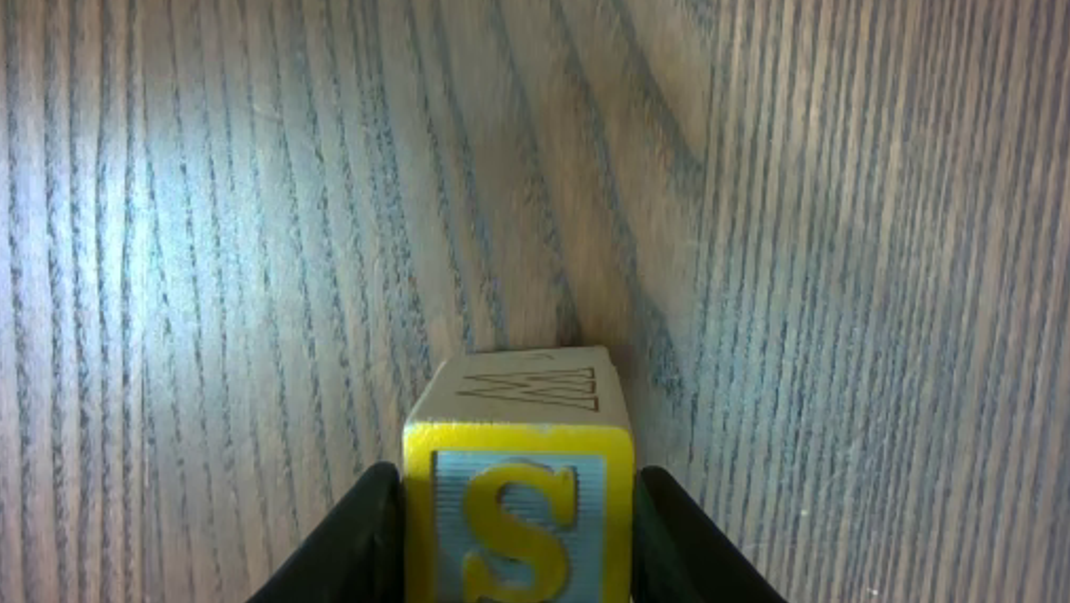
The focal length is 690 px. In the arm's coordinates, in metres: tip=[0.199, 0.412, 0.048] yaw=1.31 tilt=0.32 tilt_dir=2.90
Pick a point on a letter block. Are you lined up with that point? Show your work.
Letter block: pixel (512, 508)
Going straight down, the gripper lands at: (535, 500)
Offset right in the picture: about -0.002 m
Offset up in the picture: about 0.005 m
Picture right, in the arm's axes = (cos(yaw), sin(yaw)) = (cos(1.31), sin(1.31)) = (0.258, 0.966)
Picture up, in the arm's axes = (-sin(yaw), cos(yaw)) = (-0.966, 0.258)
Move = offset right * picture right + offset up * picture up = -0.002 * (0.258, 0.966) + 0.005 * (-0.966, 0.258) = (-0.005, -0.001) m
New position = tip + move = (0.199, 0.412) + (-0.005, -0.001) = (0.194, 0.411) m
Length of the move = sqrt((-0.005)^2 + (-0.001)^2) = 0.005 m
Lined up (within 0.02 m)? 0.005 < 0.02, so yes
